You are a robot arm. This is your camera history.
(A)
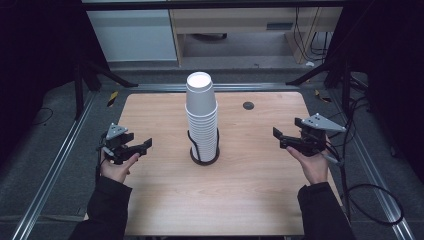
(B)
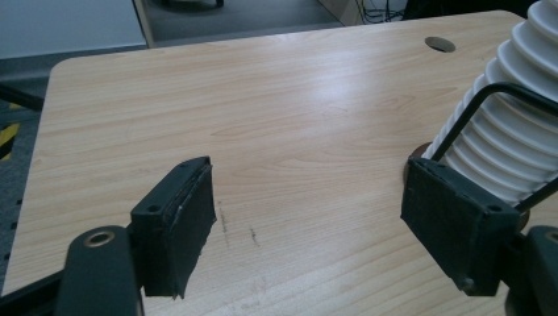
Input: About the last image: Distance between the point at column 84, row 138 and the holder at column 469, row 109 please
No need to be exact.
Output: 325 mm
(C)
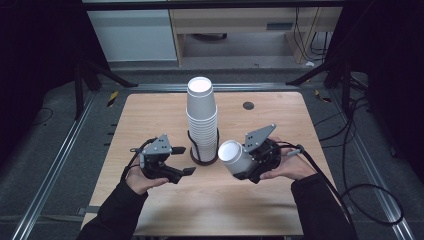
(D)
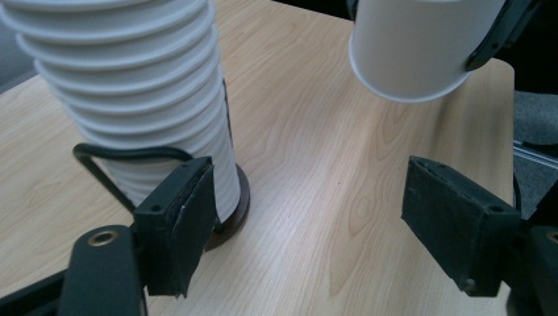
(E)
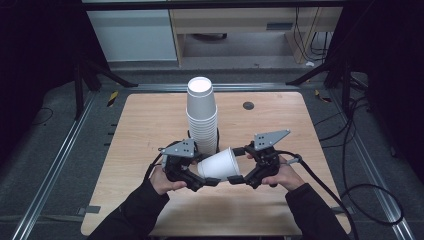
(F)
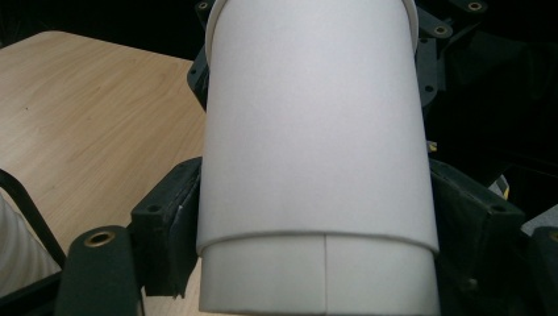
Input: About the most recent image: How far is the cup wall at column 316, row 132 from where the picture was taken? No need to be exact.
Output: 63 mm
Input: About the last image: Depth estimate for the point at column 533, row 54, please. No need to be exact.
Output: 241 mm
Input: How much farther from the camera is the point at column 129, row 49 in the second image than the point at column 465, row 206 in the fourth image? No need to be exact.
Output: 1228 mm
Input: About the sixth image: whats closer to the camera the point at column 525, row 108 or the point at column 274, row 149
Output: the point at column 274, row 149
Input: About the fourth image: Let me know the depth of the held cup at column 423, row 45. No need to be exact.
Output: 147 mm
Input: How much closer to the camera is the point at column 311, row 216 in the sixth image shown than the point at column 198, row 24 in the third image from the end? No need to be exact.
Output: 74 mm
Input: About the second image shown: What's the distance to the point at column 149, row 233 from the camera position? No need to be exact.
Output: 66 mm
